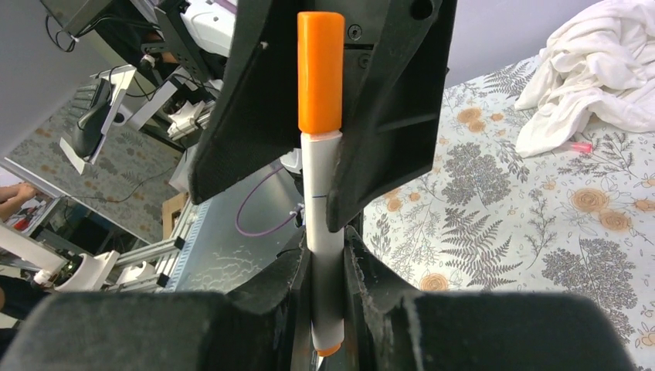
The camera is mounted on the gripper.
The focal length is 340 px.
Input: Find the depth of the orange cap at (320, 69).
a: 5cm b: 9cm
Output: b
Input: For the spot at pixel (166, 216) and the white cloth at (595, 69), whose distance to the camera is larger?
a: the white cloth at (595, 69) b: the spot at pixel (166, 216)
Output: b
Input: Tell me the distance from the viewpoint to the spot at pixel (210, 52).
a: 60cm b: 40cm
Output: b
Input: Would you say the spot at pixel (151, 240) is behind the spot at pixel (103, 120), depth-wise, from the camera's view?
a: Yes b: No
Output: a
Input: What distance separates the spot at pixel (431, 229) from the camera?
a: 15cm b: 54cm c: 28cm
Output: b
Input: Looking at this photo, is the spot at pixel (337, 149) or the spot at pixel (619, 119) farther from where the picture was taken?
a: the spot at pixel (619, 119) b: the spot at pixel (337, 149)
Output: a
